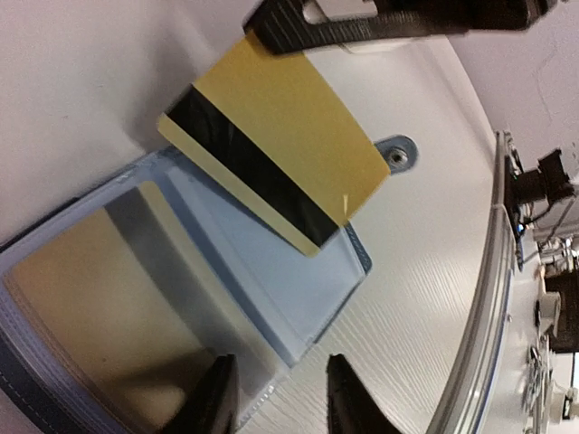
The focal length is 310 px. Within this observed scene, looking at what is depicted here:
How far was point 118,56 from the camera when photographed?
0.10 metres

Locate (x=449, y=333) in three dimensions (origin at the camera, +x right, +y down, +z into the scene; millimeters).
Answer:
(147, 106, 229)

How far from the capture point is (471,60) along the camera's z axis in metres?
0.53

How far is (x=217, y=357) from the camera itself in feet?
0.31

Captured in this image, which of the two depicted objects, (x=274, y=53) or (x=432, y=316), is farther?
(x=432, y=316)

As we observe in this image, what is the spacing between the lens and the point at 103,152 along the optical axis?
9.7 cm

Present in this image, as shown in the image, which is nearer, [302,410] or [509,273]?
[302,410]

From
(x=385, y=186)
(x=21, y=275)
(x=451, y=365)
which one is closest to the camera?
(x=21, y=275)

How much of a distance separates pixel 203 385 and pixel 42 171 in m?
0.09

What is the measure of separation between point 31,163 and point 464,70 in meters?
0.68

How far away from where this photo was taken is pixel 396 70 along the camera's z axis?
0.26m

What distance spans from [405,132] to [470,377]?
0.24 meters

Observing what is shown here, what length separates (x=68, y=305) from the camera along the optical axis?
71mm

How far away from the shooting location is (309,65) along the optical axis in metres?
0.10

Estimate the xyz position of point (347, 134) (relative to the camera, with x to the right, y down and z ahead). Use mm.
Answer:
(25, -29, 111)

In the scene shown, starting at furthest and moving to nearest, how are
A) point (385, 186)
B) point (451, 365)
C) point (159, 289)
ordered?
point (451, 365) → point (385, 186) → point (159, 289)

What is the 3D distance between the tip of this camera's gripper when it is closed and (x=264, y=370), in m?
0.01

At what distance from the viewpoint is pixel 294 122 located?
0.336 feet

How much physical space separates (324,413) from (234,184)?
120 mm

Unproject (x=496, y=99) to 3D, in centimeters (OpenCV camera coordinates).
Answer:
(48.2, -25.3, 54.5)

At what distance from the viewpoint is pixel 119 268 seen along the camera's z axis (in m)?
0.08

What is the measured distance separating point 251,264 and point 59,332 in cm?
7.2

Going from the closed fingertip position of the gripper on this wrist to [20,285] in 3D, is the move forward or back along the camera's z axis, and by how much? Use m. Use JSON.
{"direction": "back", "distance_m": 0.029}

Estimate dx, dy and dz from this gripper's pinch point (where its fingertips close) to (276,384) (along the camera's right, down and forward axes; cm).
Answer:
(-0.2, 1.5, 1.5)

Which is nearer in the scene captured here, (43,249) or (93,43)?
(43,249)

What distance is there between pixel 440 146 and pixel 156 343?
0.31 meters

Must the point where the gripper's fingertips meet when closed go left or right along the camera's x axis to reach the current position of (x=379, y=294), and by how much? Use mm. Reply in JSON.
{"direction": "right", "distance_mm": 59}
